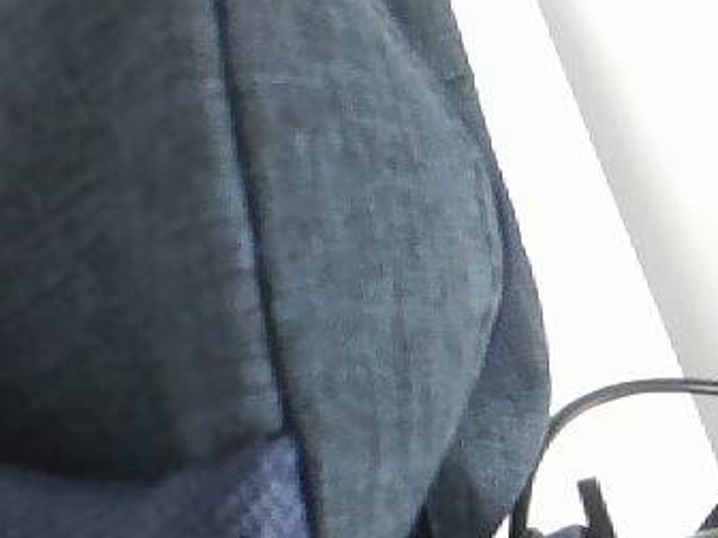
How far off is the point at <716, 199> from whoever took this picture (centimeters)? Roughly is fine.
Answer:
72 cm.
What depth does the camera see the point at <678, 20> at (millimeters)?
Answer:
712 mm.
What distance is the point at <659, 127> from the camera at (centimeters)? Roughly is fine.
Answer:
73 cm.
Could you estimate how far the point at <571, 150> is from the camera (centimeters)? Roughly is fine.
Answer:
72 cm.
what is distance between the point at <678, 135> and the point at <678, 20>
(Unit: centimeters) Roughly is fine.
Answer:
7 cm.
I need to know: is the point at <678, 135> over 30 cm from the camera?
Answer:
Yes.
